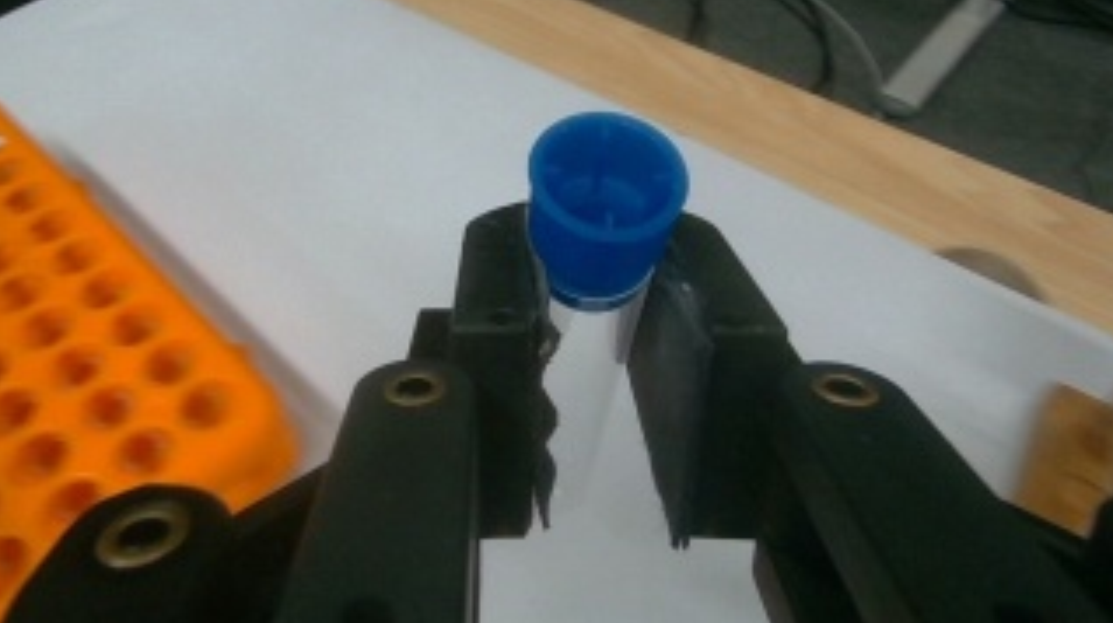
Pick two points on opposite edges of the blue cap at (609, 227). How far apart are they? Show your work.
Real size ≈ 2.1 cm
Edge pixels: (609, 113), (609, 306)
Size in the image = 306 − 113 = 193 px
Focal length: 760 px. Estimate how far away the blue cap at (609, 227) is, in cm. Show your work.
Depth = focal length × real size / size in the image = 760 × 2.1 / 193 = 8.3 cm
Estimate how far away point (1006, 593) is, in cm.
4.7
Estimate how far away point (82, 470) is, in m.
0.222
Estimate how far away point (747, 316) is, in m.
0.075
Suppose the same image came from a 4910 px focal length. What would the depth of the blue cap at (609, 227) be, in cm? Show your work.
Depth = focal length × real size / size in the image = 4910 × 2.1 / 193 = 53.4 cm
